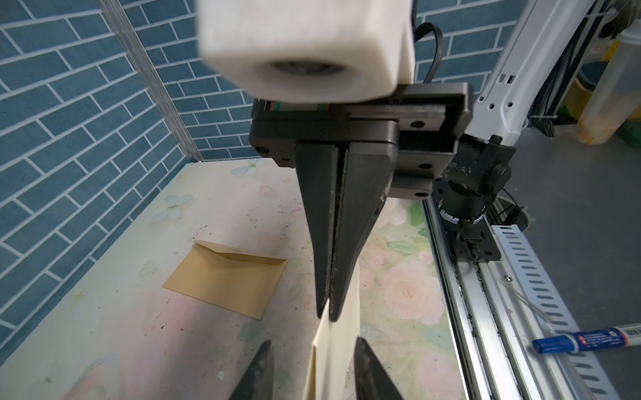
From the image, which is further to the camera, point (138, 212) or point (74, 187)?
point (138, 212)

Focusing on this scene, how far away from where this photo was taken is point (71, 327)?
408mm

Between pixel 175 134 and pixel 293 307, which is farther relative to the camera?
pixel 175 134

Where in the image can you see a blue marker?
[586,341]

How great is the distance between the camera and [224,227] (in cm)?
51.5

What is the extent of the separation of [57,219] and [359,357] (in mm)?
671

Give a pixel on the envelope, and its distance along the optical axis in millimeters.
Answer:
(225, 280), 416 millimeters

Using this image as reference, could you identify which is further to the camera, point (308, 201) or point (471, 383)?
point (471, 383)

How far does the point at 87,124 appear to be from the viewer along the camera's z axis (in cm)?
51.5

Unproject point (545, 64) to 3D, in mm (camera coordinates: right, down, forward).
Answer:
(270, -168, 260)

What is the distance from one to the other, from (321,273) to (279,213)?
1.370 feet

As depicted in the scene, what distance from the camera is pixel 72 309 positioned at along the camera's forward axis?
0.436 m

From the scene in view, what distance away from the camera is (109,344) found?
0.373m

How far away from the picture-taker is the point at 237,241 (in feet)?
1.576

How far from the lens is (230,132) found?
29.17 inches

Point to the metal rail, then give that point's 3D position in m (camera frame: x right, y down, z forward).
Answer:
(461,312), at (0.211, 0.123, 0.316)

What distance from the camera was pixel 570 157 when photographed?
0.481 m

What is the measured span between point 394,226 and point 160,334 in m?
0.446

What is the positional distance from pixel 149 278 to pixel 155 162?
384 mm

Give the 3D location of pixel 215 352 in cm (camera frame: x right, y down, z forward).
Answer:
(-14.3, 18.6, 33.4)
